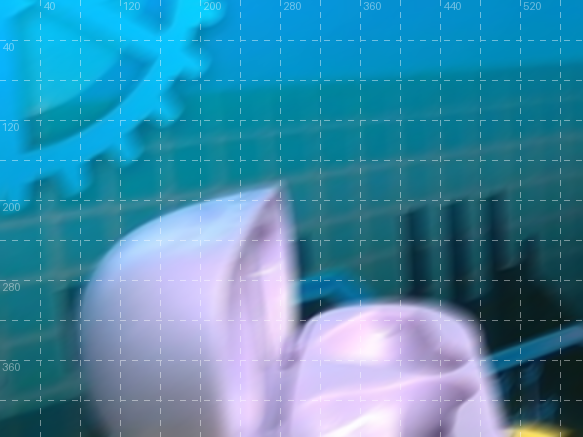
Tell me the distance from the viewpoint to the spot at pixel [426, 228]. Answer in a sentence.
That's 67.4 centimetres.
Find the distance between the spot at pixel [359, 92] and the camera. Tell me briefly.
About 62.6 centimetres from the camera.
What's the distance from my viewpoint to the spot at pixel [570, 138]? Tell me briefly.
Roughly 74.4 centimetres.
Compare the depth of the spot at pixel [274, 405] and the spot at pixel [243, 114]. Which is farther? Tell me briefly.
Looks like the spot at pixel [243, 114].
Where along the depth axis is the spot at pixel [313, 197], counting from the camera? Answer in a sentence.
That's 61.8 centimetres.
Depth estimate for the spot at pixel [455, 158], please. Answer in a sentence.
The spot at pixel [455, 158] sits about 67.9 centimetres away.
